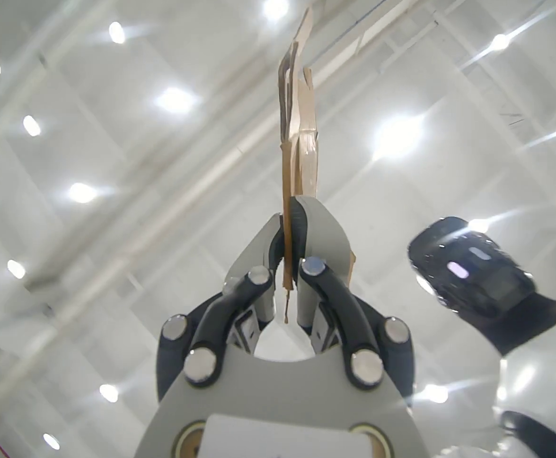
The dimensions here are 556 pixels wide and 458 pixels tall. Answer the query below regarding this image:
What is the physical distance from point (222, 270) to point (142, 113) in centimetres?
325.7

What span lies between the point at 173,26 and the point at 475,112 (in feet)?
17.766

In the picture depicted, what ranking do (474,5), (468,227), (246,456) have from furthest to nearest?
(474,5), (468,227), (246,456)

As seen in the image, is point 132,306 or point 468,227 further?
point 132,306

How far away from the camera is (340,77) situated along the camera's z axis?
4135 mm

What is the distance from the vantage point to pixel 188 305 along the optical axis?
15.351 ft

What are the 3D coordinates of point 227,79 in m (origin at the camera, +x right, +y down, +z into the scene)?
(-0.900, -2.788, 3.975)

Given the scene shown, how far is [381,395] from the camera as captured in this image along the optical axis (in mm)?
54

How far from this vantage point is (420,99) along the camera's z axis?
12.444 feet

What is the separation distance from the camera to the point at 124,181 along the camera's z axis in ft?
14.102

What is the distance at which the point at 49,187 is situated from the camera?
3944 mm

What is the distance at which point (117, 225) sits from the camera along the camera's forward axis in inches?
183.71

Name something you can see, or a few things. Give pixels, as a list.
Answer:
- carton (298,124)

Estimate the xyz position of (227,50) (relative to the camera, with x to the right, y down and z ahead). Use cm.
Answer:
(-86.5, -317.7, 373.9)

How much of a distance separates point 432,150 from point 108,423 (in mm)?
8596

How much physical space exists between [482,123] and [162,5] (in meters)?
5.826

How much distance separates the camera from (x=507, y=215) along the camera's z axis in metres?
3.599

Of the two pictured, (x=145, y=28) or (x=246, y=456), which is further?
(x=145, y=28)
